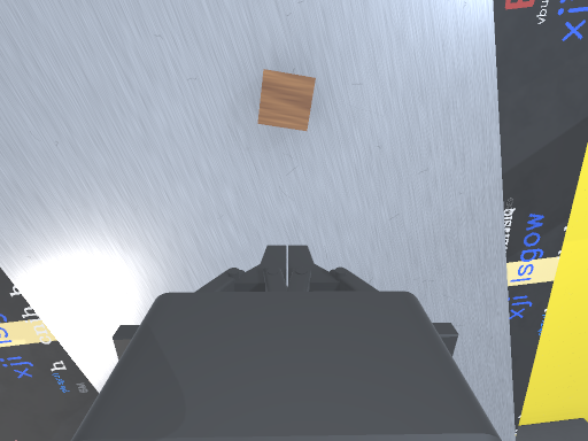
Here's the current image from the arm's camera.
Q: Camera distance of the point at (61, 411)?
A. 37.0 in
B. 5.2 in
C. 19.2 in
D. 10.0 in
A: D. 10.0 in
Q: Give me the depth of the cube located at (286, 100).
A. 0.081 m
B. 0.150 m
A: B. 0.150 m
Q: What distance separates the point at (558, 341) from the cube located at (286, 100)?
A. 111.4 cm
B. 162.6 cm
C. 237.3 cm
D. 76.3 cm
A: B. 162.6 cm
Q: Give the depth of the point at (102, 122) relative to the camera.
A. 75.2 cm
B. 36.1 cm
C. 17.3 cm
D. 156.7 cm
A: C. 17.3 cm
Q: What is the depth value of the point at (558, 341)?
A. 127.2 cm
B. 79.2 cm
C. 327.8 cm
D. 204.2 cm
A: A. 127.2 cm
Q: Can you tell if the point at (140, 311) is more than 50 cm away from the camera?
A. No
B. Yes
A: A. No
